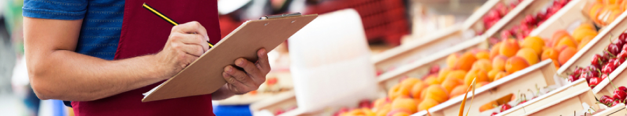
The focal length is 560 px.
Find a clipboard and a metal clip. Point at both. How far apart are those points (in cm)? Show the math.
Clipboard: pixel (227, 55), depth ~ 104.5 cm
Metal clip: pixel (281, 15), depth ~ 99.0 cm
Offset across the image ~ 12.5 cm
Depth offset = 104.5 - 99.0 = 5.5 cm
Total distance = sqrt(offset across the image**2 + depth offset**2) = sqrt(12.5**2 + 5.5**2) = 13.7 cm
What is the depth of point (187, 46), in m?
1.035
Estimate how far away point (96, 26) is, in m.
1.113
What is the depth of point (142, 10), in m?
1.148
